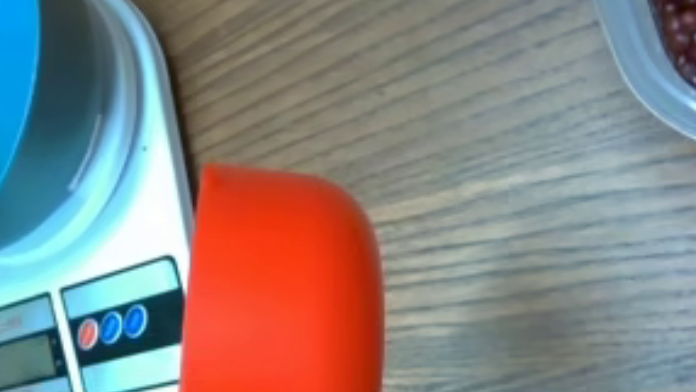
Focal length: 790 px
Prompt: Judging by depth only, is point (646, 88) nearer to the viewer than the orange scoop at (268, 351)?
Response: nope

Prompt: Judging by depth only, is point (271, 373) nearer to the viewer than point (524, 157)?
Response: yep

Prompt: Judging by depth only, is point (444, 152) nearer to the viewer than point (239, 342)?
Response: nope

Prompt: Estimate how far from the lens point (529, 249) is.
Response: 30.7 centimeters

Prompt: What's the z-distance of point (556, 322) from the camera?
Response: 30.0 centimeters

